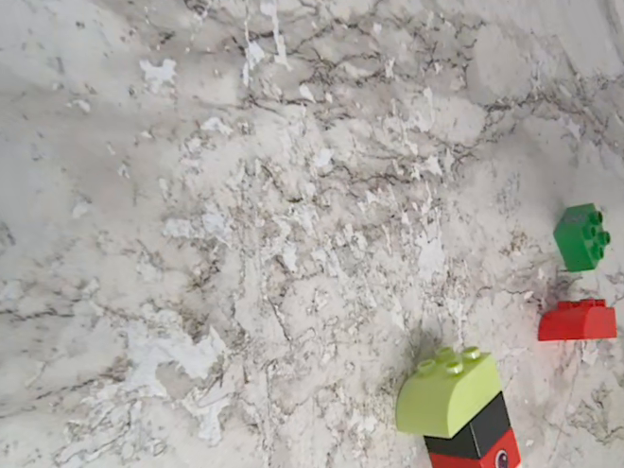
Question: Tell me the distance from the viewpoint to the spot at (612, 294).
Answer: It's roughly 488 mm from the lens.

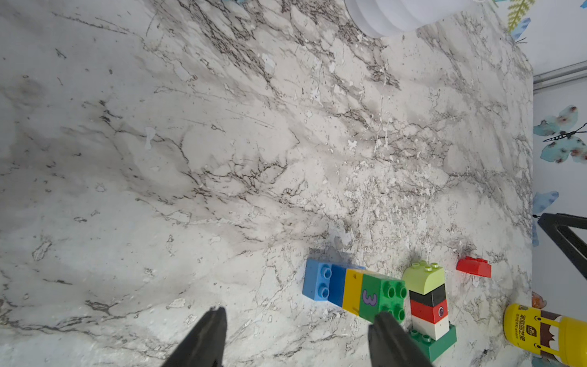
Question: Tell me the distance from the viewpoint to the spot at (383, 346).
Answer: It's roughly 76 mm from the lens.

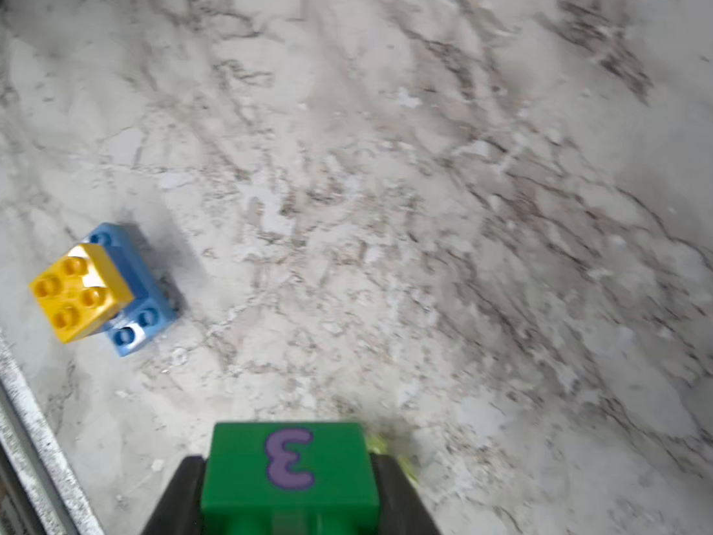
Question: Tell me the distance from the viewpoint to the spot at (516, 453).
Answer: It's roughly 256 mm from the lens.

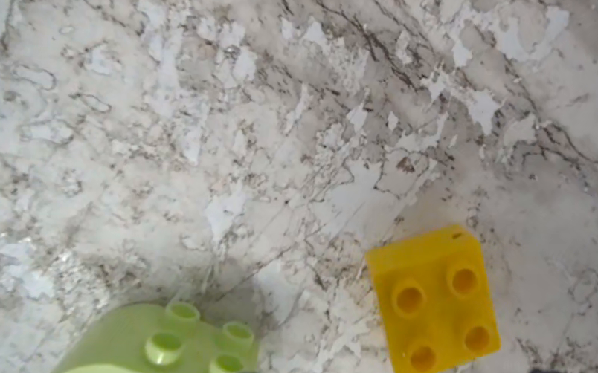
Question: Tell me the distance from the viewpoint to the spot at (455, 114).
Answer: It's roughly 151 mm from the lens.

